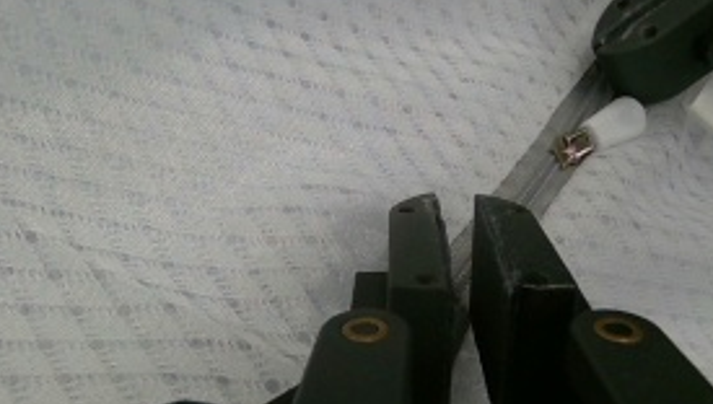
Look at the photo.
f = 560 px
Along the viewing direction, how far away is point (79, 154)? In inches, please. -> 4.3in.
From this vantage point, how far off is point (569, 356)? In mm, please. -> 65mm.
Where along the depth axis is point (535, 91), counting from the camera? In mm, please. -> 134mm.
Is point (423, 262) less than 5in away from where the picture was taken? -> Yes.
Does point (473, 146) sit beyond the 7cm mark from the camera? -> Yes.
